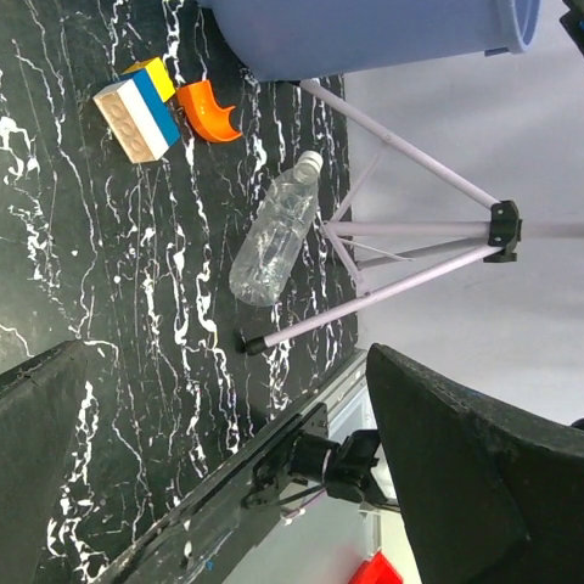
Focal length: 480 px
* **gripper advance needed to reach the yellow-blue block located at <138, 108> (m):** 0.280
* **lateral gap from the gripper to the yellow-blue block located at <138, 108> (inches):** left: 2.9
